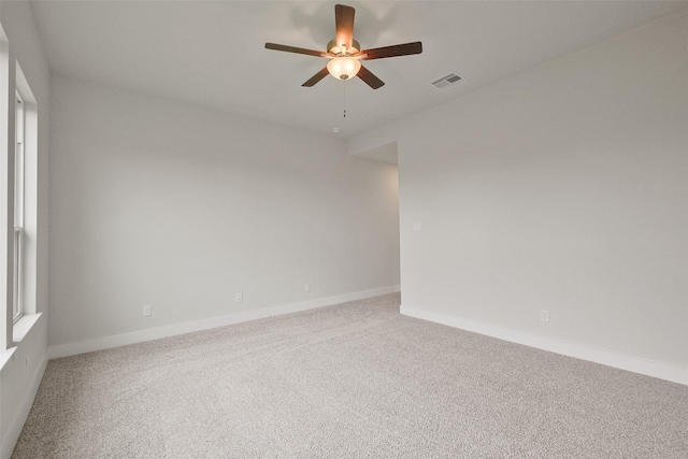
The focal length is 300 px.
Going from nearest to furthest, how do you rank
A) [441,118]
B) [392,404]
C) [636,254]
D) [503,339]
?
[392,404] < [636,254] < [503,339] < [441,118]

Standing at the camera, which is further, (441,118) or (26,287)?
(441,118)

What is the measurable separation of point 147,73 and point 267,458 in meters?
3.48

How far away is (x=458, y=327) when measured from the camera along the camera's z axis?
3.70 m

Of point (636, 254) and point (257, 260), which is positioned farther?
point (257, 260)

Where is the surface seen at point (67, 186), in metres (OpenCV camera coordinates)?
(-2.73, -0.42, 2.99)

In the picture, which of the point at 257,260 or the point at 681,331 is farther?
the point at 257,260

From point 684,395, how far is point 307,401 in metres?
2.62

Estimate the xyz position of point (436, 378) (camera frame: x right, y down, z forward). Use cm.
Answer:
(73, 118, 239)

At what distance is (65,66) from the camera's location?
286 centimetres

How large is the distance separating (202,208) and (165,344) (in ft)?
5.23

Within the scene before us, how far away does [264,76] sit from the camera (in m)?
3.14

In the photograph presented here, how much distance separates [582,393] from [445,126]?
306 centimetres

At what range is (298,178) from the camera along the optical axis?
184 inches

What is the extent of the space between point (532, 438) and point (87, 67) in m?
4.57

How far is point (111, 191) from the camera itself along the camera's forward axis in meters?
3.21

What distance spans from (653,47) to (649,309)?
2.09m

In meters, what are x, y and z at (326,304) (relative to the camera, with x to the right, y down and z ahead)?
(-0.28, 1.21, 4.87)

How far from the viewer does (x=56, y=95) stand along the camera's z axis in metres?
2.97

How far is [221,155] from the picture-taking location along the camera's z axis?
3945 millimetres

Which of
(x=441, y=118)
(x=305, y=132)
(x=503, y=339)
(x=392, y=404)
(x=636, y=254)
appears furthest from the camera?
(x=305, y=132)

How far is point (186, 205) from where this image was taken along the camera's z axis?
3656 millimetres

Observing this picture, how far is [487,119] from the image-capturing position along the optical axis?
3.47 m
